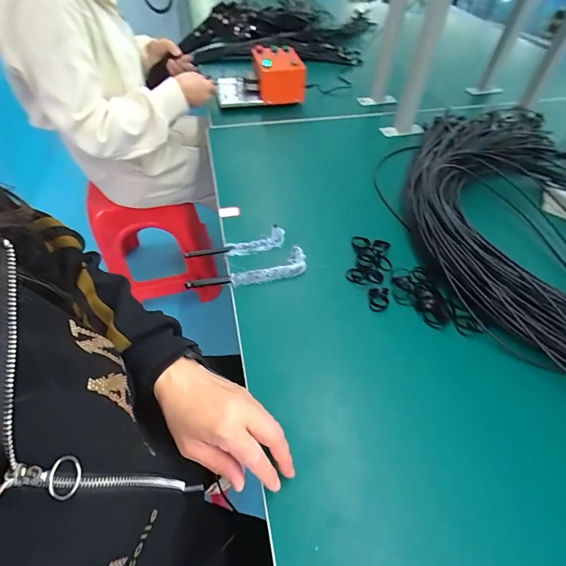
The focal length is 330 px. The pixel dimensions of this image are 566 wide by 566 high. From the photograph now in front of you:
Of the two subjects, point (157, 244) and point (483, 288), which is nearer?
point (483, 288)

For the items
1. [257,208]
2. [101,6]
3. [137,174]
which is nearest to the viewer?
[101,6]

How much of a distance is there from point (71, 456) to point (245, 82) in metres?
0.88

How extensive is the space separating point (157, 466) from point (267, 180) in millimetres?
802

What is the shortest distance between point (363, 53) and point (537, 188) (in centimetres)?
80.1

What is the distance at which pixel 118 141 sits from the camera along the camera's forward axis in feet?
2.31

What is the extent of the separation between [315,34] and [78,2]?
0.68 m

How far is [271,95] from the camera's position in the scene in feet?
2.91

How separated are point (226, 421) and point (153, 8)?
9.119 ft

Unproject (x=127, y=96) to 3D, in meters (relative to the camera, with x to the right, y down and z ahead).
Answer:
(-0.336, -0.402, 0.711)

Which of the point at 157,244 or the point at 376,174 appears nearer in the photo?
the point at 376,174

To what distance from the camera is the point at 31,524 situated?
6.52 inches

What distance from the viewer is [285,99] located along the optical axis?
857mm

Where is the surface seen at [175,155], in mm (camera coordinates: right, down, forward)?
(-304, -362, 936)

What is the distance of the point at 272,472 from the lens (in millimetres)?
300

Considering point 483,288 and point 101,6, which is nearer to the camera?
point 483,288

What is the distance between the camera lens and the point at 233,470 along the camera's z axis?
0.958 ft

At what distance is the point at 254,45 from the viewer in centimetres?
85.7

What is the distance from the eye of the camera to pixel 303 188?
907 millimetres

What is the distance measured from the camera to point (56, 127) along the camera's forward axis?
0.69 metres

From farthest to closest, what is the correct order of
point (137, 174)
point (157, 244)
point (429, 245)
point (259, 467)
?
point (157, 244) > point (137, 174) > point (429, 245) > point (259, 467)

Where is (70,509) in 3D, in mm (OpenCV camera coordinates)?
(-120, 128, 187)

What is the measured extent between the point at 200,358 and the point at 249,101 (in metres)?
0.74
